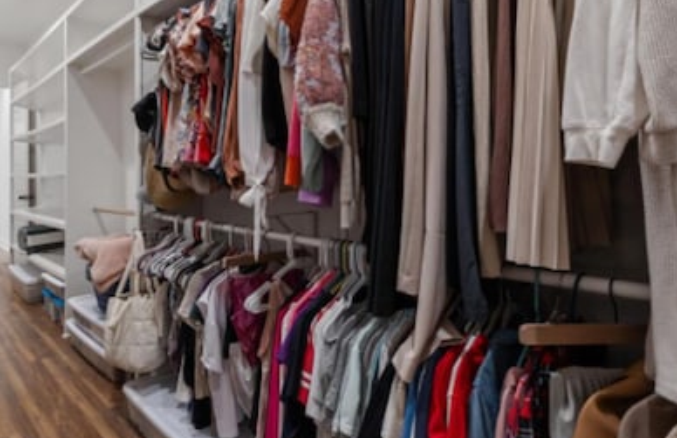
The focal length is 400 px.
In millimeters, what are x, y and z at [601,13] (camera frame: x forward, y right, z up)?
(642, 368, 305)

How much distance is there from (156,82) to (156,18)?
0.39 meters

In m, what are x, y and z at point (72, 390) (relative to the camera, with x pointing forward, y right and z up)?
(2.05, -1.46, -0.93)

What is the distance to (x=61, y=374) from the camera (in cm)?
219

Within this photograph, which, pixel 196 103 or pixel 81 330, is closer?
pixel 196 103

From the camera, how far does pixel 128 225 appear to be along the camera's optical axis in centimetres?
274

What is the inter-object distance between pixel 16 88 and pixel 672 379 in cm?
554

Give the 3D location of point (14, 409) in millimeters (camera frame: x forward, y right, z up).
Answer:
(1826, -1620, -945)

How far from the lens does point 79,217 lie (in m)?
2.52

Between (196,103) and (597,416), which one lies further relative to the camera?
(196,103)

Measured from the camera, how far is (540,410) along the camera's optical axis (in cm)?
82

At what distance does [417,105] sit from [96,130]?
2.65 metres

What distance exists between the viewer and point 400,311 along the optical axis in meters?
1.07

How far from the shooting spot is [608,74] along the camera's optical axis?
63 centimetres

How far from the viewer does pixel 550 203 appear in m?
0.74

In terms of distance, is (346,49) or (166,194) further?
(166,194)

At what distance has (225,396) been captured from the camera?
1.49m

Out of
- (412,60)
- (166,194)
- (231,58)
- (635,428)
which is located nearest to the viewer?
(635,428)

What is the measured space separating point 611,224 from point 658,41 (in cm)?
49

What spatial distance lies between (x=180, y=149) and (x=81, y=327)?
5.34 ft

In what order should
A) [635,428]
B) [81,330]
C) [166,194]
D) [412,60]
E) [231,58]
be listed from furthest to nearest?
[81,330] > [166,194] > [231,58] > [412,60] > [635,428]

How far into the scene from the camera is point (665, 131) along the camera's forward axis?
592 millimetres

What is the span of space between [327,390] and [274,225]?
787mm
